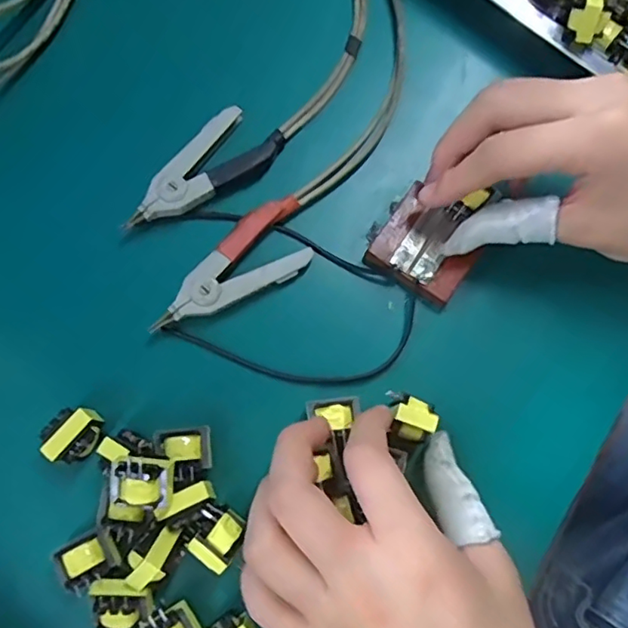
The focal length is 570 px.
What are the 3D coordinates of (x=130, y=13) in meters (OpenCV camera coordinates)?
(-0.119, -0.195, 0.367)

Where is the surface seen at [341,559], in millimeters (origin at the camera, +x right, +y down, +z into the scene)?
(10, 91, 209)

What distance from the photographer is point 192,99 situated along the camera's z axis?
38.9 centimetres

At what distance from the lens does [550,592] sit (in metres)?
0.386

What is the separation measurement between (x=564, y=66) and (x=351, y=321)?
182mm

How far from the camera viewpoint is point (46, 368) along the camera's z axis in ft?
1.187

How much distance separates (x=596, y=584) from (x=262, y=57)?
1.373 ft

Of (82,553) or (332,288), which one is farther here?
(332,288)

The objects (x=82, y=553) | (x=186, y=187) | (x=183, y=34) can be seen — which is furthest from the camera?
(x=183, y=34)

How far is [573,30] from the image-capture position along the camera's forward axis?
0.980ft

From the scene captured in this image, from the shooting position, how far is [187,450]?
0.845ft

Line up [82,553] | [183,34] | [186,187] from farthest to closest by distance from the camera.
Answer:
[183,34] > [186,187] > [82,553]

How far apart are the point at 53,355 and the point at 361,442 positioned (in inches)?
9.26

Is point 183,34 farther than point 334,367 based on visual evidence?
Yes

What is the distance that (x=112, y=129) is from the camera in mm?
388

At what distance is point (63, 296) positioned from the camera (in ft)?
1.233

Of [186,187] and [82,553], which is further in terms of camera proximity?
[186,187]

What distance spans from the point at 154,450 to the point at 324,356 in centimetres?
9.5

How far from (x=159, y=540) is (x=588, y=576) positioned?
0.298 metres

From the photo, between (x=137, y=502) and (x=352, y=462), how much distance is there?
9.2cm

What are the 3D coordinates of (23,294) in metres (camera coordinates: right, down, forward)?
(-0.188, -0.012, 0.366)

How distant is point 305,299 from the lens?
297 mm

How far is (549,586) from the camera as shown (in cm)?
38.8
